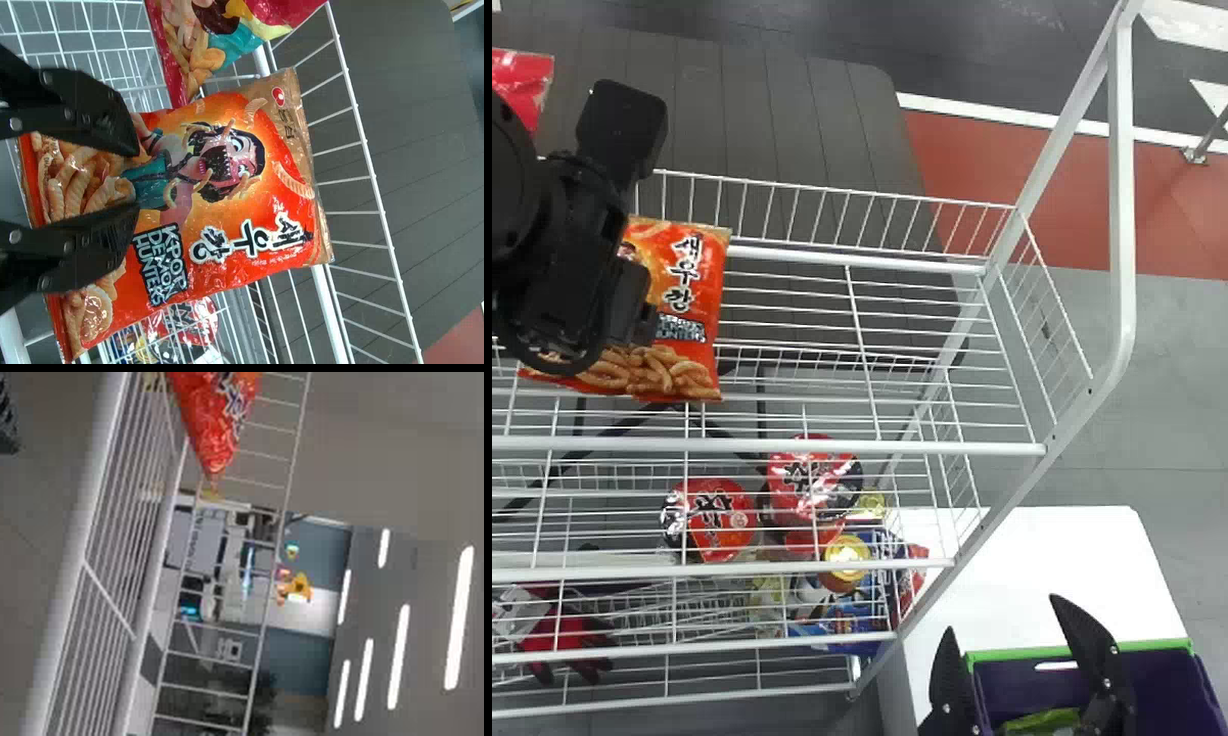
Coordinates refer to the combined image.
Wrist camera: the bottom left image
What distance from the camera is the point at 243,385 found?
0.56 meters

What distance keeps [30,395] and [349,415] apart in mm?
1146

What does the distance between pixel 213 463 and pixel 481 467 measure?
4.963ft

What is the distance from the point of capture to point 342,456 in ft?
6.68

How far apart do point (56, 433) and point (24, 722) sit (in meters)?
0.61

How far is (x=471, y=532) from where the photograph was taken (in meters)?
2.35

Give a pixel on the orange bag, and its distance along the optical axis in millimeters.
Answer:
(211, 382), 522 millimeters

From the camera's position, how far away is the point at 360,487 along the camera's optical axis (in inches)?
87.24

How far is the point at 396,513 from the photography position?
2.35 metres

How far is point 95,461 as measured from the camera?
37.6cm

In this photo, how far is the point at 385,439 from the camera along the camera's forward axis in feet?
6.25

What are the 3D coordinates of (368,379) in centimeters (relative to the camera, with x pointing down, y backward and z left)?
(-42.6, -182.2, -31.5)

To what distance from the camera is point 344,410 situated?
5.914 ft

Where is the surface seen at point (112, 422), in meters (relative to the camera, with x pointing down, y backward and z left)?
(-0.066, -0.384, 0.065)

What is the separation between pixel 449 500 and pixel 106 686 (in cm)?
181.7
